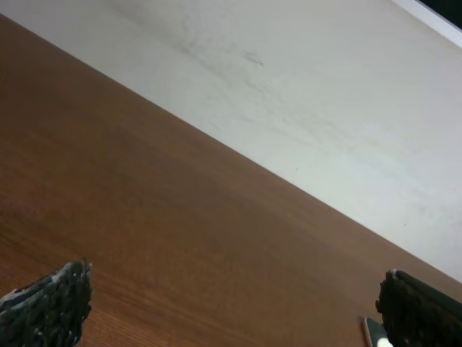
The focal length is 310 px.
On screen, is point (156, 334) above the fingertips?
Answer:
no
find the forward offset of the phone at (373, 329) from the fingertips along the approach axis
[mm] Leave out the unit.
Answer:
205
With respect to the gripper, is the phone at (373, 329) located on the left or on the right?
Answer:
right
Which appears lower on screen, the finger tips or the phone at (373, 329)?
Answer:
the phone at (373, 329)
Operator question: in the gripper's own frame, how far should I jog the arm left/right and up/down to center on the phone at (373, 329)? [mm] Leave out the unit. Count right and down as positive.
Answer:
[174, 287]
